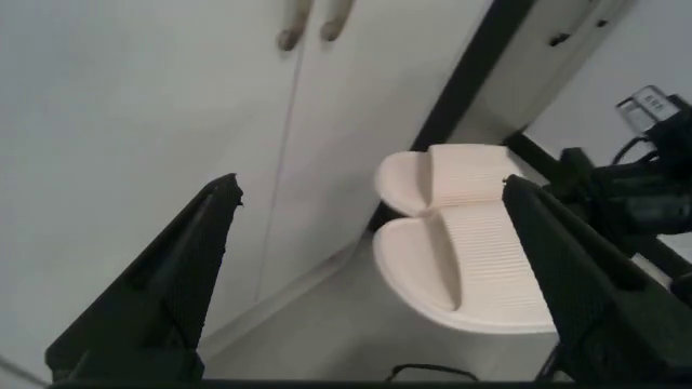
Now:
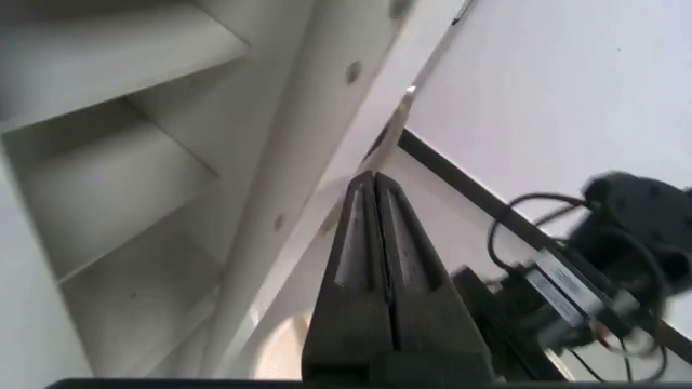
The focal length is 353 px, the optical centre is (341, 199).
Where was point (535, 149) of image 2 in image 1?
out of view
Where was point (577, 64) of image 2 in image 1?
out of view
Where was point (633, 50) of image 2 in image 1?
out of view
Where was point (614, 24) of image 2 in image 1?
out of view
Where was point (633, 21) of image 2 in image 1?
out of view
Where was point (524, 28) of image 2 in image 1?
out of view
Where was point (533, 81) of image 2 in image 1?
out of view
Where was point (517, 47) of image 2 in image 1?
out of view
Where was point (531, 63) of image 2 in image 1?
out of view
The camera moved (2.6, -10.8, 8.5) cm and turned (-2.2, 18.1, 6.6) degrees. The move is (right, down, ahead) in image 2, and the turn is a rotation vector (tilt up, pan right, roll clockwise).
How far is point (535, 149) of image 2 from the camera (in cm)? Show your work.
In image 1: out of view, so can't triangulate
Depth ~ 108.7 cm
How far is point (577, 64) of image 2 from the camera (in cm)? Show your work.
In image 1: out of view, so can't triangulate
Depth ~ 94.0 cm
